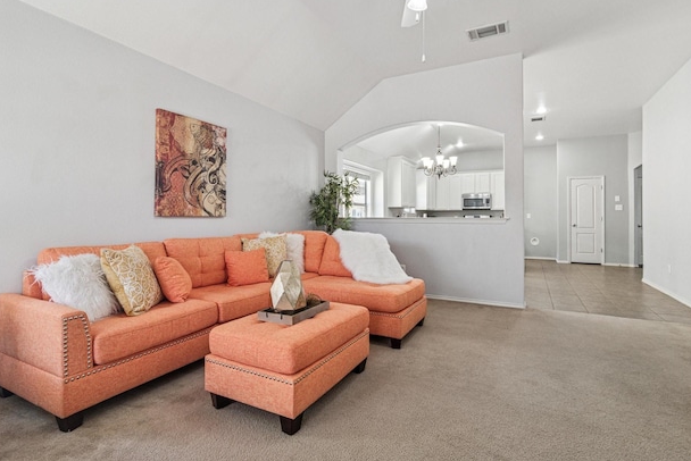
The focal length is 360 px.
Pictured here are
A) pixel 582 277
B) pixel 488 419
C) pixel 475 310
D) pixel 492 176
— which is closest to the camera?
pixel 488 419

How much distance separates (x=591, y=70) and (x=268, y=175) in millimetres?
4479

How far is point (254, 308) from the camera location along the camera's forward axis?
298 centimetres

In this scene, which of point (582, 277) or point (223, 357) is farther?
point (582, 277)

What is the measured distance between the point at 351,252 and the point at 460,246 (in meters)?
1.67

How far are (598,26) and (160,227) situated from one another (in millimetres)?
4765

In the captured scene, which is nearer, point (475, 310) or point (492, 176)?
point (475, 310)

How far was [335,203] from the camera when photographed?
209 inches

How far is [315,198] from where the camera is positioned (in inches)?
209

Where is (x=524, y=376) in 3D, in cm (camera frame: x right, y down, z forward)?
(122, 99, 248)

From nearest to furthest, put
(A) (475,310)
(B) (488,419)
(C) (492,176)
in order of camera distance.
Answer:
(B) (488,419) → (A) (475,310) → (C) (492,176)

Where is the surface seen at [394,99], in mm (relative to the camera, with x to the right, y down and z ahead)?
(706, -1874, 5139)

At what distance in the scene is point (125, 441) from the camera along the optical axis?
174cm

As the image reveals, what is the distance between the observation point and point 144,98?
10.1ft

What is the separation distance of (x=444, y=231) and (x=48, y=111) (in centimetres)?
422

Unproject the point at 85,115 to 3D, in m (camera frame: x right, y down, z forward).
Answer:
(-1.96, -0.87, 2.69)

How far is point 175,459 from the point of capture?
63.0 inches

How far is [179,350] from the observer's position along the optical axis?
2387 millimetres

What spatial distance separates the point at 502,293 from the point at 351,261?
203cm

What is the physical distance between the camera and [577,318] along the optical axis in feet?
12.8

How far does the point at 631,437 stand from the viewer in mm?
1778

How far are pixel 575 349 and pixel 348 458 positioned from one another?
7.68 feet
